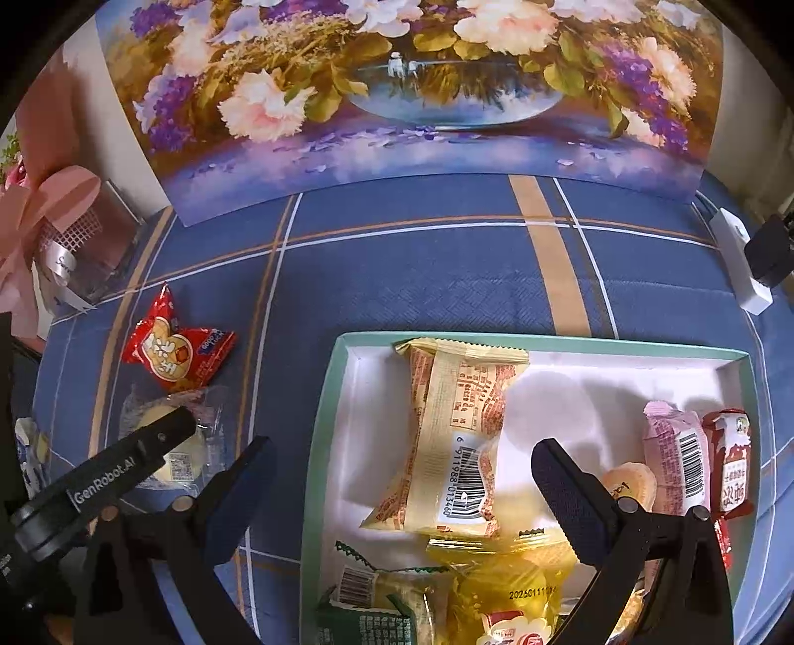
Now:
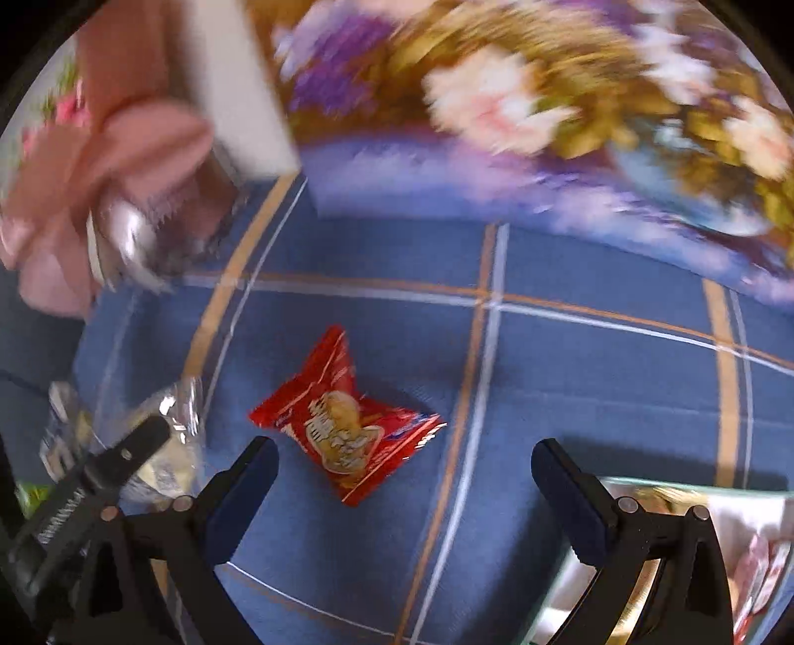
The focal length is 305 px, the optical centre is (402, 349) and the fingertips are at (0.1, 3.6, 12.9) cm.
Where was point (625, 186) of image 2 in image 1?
[376, 123]
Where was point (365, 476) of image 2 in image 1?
[191, 385]
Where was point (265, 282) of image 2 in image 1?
[151, 282]
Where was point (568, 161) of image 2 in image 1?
[325, 124]
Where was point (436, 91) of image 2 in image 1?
[227, 112]
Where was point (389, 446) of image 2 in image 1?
[205, 361]
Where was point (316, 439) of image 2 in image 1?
[146, 350]
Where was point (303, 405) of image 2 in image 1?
[144, 335]
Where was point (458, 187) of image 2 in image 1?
[259, 175]
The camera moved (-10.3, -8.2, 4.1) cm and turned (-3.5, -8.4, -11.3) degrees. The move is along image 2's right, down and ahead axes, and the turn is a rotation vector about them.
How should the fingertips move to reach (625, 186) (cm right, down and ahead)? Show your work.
Match in image 1: (376, 123)
Lens distortion: too large to triangulate
Estimated depth ≈ 14.0 cm
Right of the camera ≈ 14.8 cm
Down from the camera ≈ -10.8 cm
Offset = (right, down, depth) - fingertips = (14.8, -10.8, 14.0) - (0.1, 3.6, 12.9) = (14.7, -14.4, 1.1) cm
Would the fingertips close on that exact spot? no
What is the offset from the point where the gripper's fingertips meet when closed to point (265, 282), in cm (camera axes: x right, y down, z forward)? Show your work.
Match in image 1: (151, 282)
Lens distortion: too large to triangulate
Estimated depth ≈ 23.7 cm
Right of the camera ≈ -11.6 cm
Down from the camera ≈ -5.7 cm
Offset = (right, down, depth) - fingertips = (-11.6, -5.7, 23.7) - (0.1, 3.6, 12.9) = (-11.7, -9.3, 10.8) cm
Would the fingertips close on that exact spot? no
